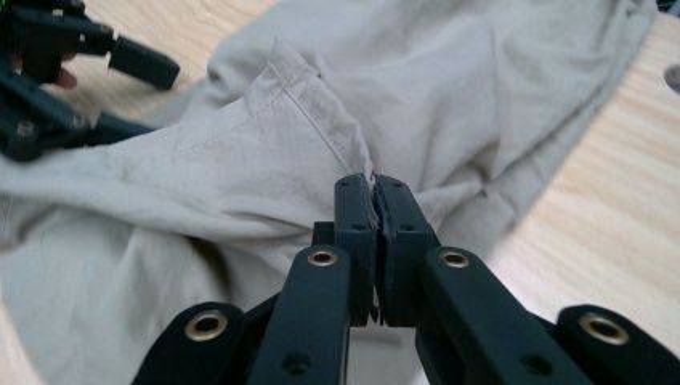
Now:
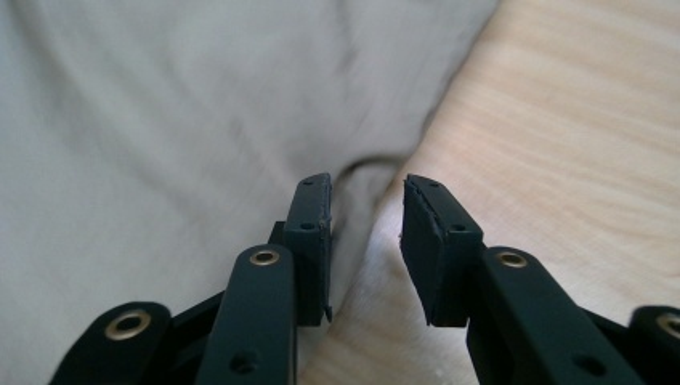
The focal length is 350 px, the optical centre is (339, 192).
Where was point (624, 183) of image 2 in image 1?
out of view
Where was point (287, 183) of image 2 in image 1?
hidden
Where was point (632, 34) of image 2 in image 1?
out of view
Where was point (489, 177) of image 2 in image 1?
hidden
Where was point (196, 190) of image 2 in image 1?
hidden
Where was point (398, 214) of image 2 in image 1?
hidden
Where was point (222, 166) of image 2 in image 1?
hidden
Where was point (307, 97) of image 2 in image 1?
hidden
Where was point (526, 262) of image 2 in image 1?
on the gripper
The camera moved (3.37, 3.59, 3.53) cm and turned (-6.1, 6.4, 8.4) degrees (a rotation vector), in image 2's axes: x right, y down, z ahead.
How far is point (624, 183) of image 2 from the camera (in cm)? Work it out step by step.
In image 1: out of view, so can't triangulate
Depth by eye ≈ 13.2 cm
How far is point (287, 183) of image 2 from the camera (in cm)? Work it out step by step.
In image 1: hidden, so can't triangulate
Depth by eye ≈ 11.7 cm
